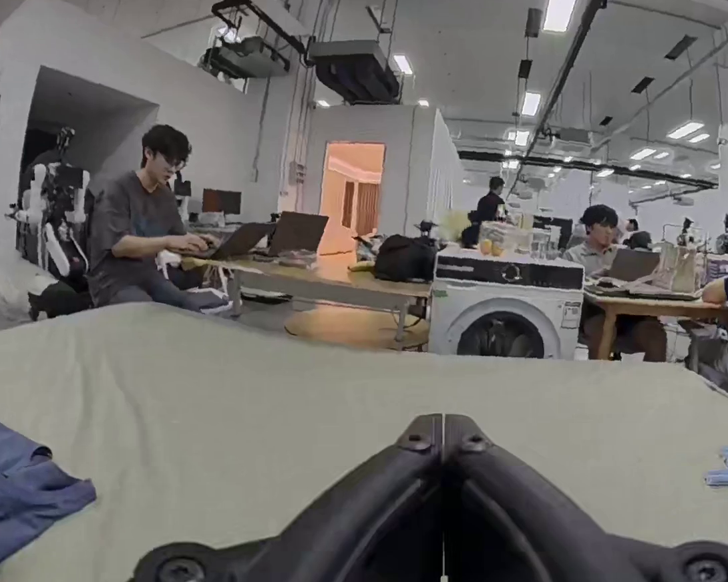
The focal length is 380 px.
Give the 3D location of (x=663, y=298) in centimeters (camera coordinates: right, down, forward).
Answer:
(116.2, 5.6, 117.2)

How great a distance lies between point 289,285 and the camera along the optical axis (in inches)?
57.75

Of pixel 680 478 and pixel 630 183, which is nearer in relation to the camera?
pixel 680 478

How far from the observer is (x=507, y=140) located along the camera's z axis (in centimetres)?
761.7

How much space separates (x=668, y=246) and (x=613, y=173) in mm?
7122

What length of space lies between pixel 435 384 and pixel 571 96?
8629 millimetres

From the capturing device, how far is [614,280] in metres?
1.374

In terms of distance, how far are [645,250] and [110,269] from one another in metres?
2.451

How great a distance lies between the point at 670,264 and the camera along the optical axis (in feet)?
3.889

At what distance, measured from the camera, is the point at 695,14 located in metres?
3.358

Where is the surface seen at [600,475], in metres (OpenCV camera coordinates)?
(0.356, 0.308, 0.480)

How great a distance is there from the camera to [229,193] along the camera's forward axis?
561.4 centimetres

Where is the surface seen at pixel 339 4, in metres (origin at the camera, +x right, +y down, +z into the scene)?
(-0.698, -5.176, 5.671)

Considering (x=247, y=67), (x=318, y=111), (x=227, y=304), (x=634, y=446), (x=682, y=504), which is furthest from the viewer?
(x=318, y=111)

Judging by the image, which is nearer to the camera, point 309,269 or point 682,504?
point 682,504

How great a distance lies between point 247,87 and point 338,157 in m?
2.141

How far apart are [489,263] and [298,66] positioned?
6.115 metres

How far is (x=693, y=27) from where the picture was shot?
3676 mm

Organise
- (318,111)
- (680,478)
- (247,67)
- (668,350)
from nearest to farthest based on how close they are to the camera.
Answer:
(680,478) → (668,350) → (247,67) → (318,111)

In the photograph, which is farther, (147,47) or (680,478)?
(147,47)

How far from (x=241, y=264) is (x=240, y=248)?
0.161 m

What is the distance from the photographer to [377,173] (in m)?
6.693

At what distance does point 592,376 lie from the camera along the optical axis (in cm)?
92.8
